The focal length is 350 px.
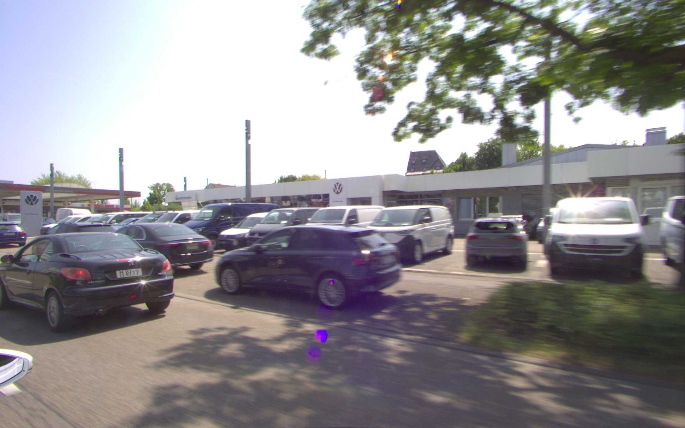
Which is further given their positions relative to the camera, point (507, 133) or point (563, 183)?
point (563, 183)

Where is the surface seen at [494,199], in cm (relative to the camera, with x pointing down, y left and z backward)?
(-168, -1272, -2942)

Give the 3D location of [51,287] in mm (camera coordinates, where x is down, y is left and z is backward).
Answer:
(907, 4109, -4935)

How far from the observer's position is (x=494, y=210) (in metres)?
29.4

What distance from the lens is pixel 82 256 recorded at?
191 inches

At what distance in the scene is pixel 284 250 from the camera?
6.81 metres

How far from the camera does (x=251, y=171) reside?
2227cm

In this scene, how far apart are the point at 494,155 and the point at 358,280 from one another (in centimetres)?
6646

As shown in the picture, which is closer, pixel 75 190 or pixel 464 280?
pixel 464 280

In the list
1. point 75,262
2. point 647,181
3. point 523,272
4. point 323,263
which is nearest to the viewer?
point 75,262

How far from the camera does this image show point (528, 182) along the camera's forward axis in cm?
2185

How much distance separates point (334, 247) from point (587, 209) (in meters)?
8.16

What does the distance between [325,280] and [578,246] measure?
20.9ft

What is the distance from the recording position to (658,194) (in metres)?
15.6

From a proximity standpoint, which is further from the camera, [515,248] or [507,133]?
[515,248]

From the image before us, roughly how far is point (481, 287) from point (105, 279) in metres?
7.07

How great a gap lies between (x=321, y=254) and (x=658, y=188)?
1722 cm

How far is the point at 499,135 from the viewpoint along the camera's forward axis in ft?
26.0

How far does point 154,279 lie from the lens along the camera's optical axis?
16.9 feet

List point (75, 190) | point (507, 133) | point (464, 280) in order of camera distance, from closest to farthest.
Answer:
point (507, 133), point (464, 280), point (75, 190)

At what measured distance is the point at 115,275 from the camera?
474 centimetres

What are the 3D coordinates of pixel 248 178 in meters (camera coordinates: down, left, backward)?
(-2.58, 5.97, -22.20)

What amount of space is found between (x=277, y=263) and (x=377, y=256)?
6.59ft
